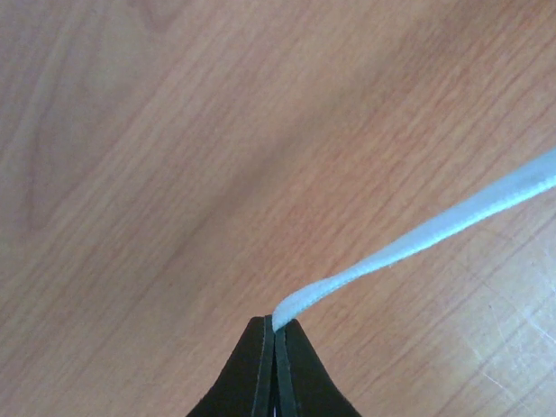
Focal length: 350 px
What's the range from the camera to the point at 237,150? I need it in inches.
5.6
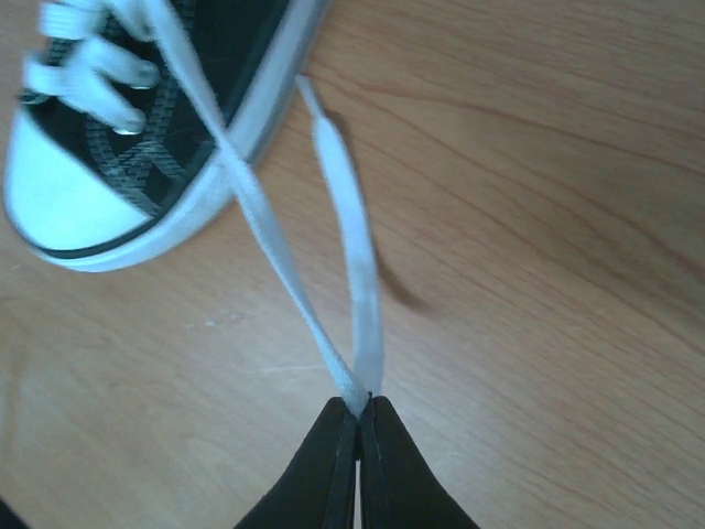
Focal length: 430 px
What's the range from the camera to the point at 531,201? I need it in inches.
5.6
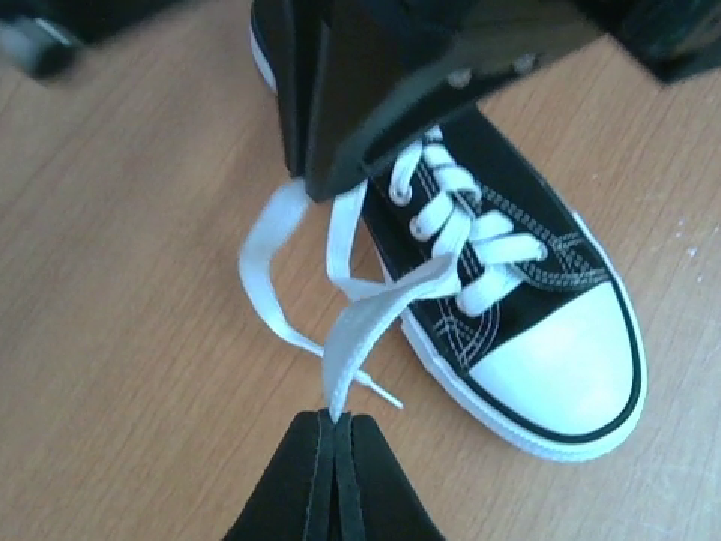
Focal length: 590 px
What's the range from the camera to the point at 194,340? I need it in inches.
10.4
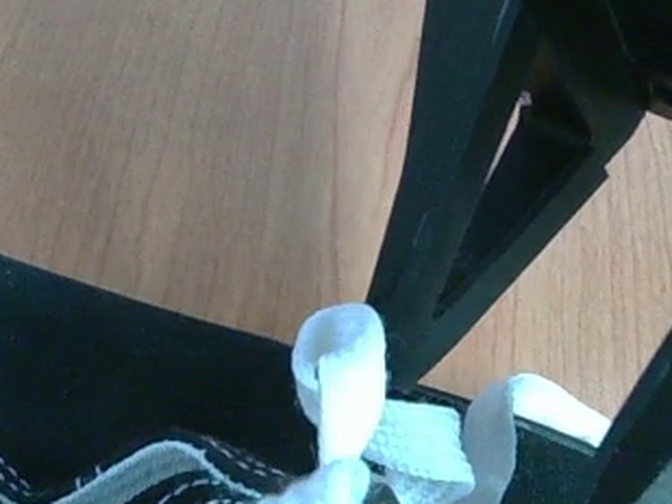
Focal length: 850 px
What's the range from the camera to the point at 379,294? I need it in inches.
5.3
